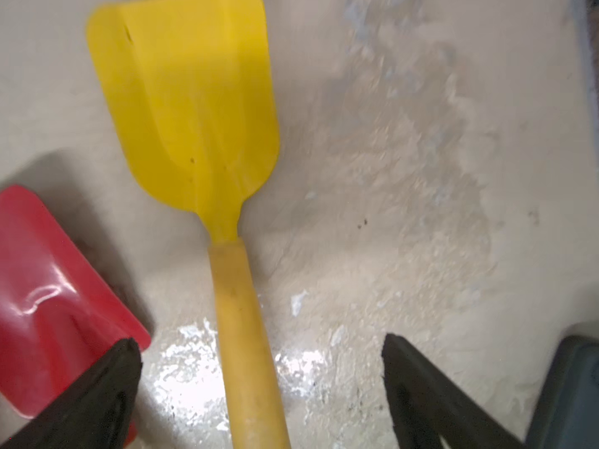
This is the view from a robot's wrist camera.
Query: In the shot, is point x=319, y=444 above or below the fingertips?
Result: below
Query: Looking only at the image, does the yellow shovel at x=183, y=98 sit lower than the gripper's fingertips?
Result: no
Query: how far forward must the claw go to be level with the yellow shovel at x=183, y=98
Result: 8.1 cm
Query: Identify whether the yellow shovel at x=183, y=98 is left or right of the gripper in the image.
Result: left
